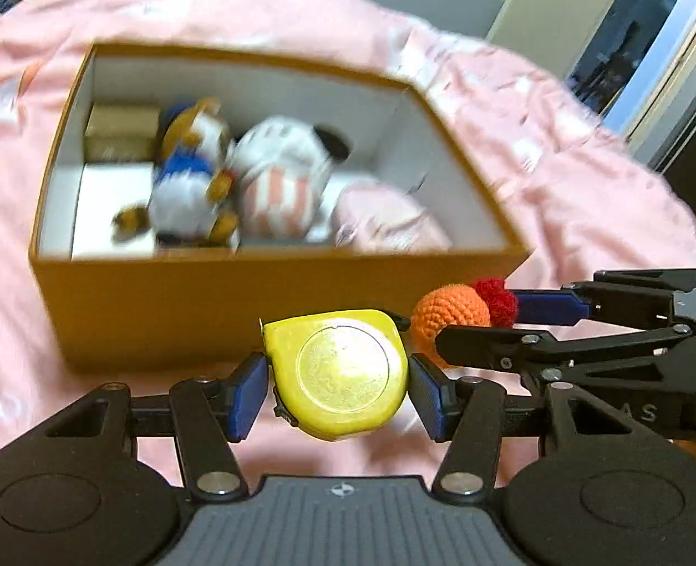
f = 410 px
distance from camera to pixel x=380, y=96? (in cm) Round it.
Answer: 37
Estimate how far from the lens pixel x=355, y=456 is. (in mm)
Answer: 248
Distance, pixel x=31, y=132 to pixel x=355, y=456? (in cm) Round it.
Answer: 36
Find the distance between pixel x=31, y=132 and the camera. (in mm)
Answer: 261
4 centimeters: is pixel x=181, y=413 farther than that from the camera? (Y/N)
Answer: Y
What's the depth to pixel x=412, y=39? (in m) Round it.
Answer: 0.65
